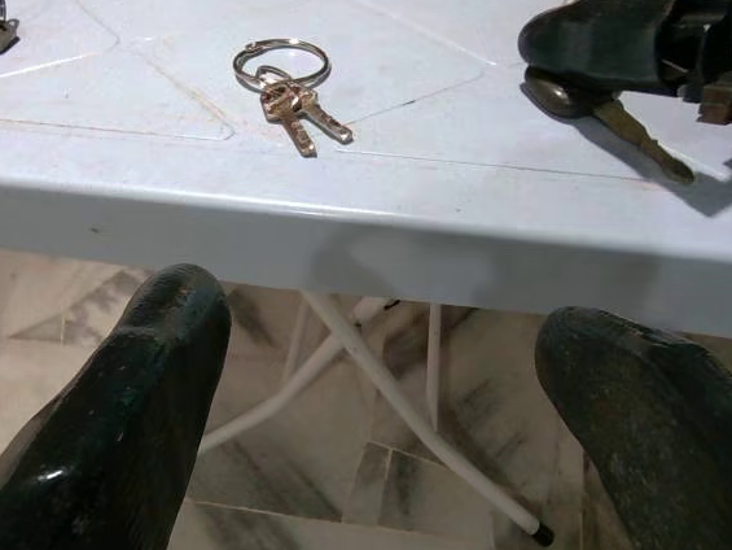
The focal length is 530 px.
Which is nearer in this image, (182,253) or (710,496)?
(710,496)

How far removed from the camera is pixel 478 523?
2.643ft

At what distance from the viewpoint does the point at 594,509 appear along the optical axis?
0.817 m

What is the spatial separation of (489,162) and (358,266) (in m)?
0.061

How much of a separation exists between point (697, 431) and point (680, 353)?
1.3 cm

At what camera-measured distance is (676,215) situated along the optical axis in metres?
0.173

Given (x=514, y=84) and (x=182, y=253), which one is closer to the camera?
(x=182, y=253)

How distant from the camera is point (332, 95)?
0.218 metres

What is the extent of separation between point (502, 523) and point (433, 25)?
0.766 m

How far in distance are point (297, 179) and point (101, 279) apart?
101.6 centimetres

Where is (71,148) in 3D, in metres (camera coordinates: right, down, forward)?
(-0.110, -0.047, 0.194)

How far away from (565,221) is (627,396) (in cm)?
10.5

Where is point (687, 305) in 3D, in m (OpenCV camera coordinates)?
(0.105, 0.010, 0.173)

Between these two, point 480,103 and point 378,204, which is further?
point 480,103

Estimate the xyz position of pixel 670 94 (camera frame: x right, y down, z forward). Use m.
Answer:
(0.098, -0.058, 0.171)

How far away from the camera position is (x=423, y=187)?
182 mm

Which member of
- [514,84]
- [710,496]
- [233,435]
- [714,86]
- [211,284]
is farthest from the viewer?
[233,435]

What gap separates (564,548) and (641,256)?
78.5 centimetres

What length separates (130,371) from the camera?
6.3 cm

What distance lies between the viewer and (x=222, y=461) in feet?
2.767

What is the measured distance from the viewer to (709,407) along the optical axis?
0.211 ft

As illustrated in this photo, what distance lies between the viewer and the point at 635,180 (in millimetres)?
184

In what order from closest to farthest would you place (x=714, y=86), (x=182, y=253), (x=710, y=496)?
(x=710, y=496)
(x=714, y=86)
(x=182, y=253)
